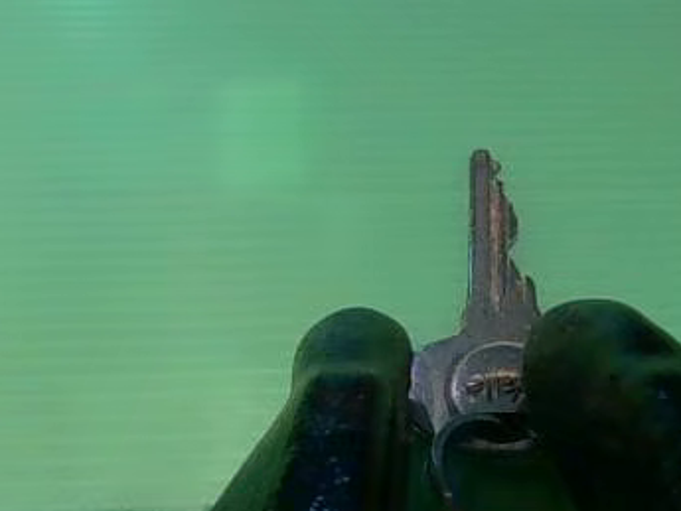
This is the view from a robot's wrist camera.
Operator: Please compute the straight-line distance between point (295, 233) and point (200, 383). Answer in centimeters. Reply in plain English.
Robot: They're about 2.6 centimeters apart.
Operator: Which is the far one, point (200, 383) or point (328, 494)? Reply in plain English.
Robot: I think point (200, 383).
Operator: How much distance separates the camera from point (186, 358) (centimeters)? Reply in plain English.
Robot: Looks like 11.3 centimeters.
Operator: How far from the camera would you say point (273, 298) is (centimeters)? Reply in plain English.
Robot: 11.5 centimeters or so.
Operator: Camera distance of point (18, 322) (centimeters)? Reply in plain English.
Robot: Point (18, 322) sits about 11.8 centimeters away.
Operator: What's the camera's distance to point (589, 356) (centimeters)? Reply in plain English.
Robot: Point (589, 356) sits about 8.8 centimeters away.
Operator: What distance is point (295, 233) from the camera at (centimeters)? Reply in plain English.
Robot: Depth: 12.1 centimeters.
